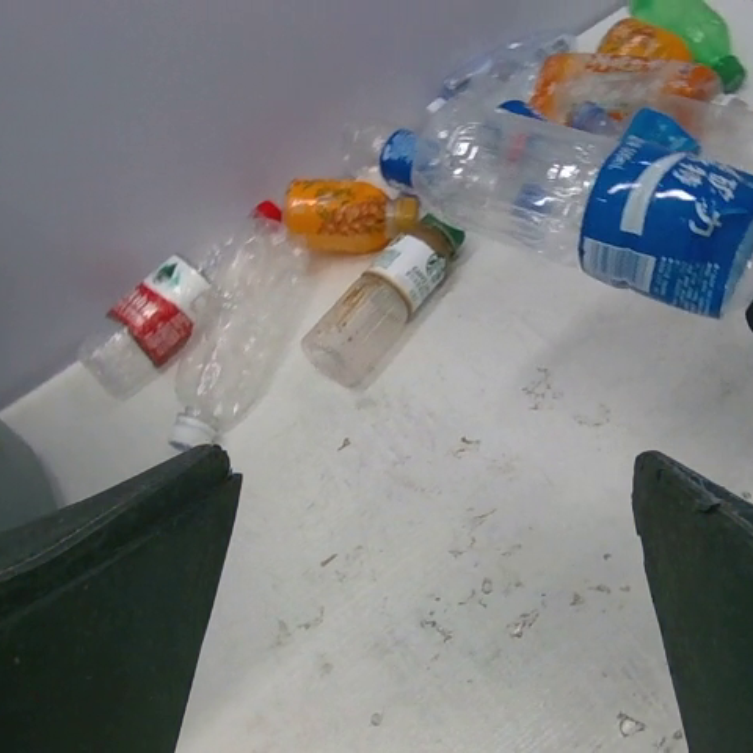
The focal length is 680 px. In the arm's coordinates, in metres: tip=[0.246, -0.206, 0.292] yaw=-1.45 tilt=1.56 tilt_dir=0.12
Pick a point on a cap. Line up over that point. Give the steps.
Cap: at (190, 424)
Where the gripper would land: (572, 737)
Offset right in the picture ≈ -0.266 m
Offset up in the picture ≈ 0.223 m
Picture right, in the arm's axes = (cos(yaw), sin(yaw)) = (cos(-1.45), sin(-1.45)) = (0.121, -0.993)
Picture up, in the arm's axes = (-sin(yaw), cos(yaw)) = (0.993, 0.121)
Move = offset right · picture right + offset up · picture up = -0.266 · (0.121, -0.993) + 0.223 · (0.993, 0.121) = (0.189, 0.291) m
New position = tip + move = (0.246, -0.206) + (0.189, 0.291) = (0.435, 0.085) m
Distance to move = √(0.189² + 0.291²) = 0.347 m
Lined up to begin with (within 0.02 m)? 0.347 ≥ 0.02, so no
